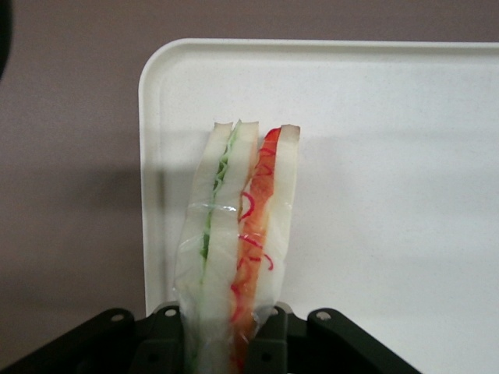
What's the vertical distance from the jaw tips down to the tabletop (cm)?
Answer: 6.0 cm.
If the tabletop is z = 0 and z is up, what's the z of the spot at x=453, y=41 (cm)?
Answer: 0.0 cm.
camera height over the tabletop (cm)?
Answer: 21.4 cm.
